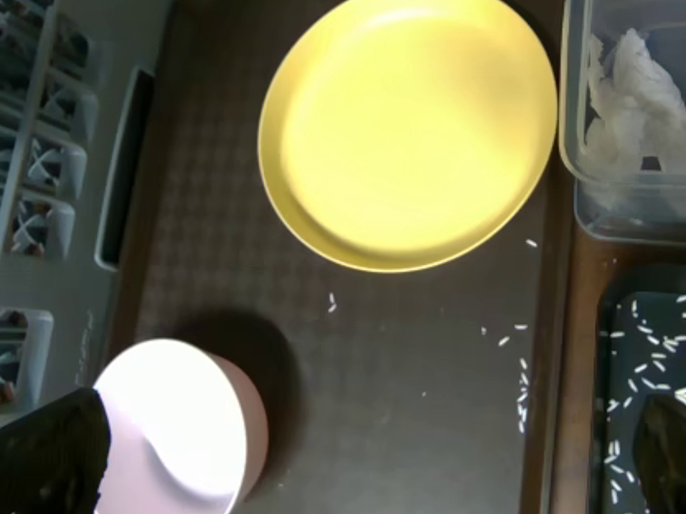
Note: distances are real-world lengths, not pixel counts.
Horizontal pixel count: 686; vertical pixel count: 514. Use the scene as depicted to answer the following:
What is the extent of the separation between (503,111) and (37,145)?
28.5 cm

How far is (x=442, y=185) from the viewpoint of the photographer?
0.32 metres

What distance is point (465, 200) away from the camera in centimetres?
31.3

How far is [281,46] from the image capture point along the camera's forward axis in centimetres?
38.1

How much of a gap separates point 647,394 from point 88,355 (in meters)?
0.34

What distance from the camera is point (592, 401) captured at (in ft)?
0.89

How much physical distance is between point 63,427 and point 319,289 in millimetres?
255

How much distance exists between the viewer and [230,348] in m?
0.36

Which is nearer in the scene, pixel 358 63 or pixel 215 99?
pixel 358 63

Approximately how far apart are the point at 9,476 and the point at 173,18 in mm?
410

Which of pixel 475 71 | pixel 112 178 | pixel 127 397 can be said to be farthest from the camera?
pixel 112 178

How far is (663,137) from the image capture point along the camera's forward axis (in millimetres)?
262

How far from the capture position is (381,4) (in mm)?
343

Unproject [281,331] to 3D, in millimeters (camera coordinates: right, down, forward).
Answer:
(-39, 48, 346)

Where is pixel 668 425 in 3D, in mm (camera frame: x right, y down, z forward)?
(51, 27, 82)

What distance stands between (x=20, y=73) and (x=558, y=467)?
39.8 centimetres

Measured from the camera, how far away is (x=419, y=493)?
0.30 metres

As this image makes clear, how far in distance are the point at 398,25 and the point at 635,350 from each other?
243 mm

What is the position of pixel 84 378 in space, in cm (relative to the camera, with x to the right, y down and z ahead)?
(-17.5, 8.2, 37.2)

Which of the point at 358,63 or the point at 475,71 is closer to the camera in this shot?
the point at 475,71

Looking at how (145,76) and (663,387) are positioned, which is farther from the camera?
(145,76)

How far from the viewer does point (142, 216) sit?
39.7 centimetres

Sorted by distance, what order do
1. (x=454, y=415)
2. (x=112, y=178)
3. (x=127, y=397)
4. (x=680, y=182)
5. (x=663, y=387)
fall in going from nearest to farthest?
(x=680, y=182)
(x=663, y=387)
(x=454, y=415)
(x=127, y=397)
(x=112, y=178)
